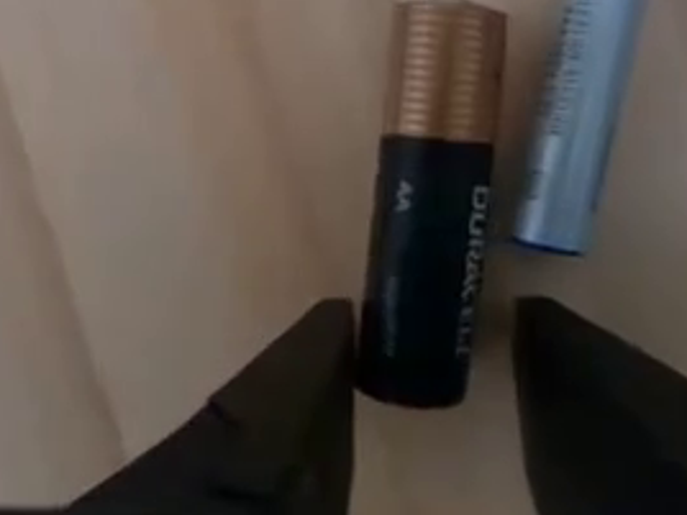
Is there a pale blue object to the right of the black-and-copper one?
Yes, there is.
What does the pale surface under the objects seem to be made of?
It seems to be made of wood.
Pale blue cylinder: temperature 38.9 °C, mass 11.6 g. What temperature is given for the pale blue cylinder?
The pale blue cylinder's temperature is given as 38.9 °C.
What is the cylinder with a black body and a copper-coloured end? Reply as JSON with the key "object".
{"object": "battery"}
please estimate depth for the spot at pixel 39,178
~106 mm
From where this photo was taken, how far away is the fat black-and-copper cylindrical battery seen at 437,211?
~85 mm
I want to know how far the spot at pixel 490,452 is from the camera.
~101 mm
